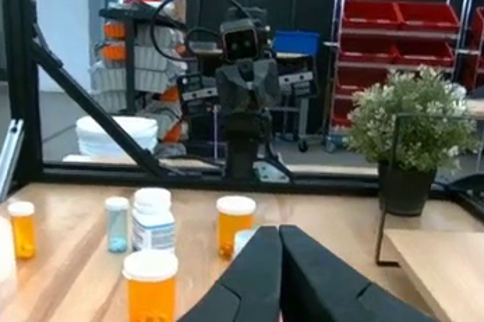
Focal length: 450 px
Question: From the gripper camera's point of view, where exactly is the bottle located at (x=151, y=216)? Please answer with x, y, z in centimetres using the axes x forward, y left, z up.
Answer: (48.1, 8.6, -5.6)

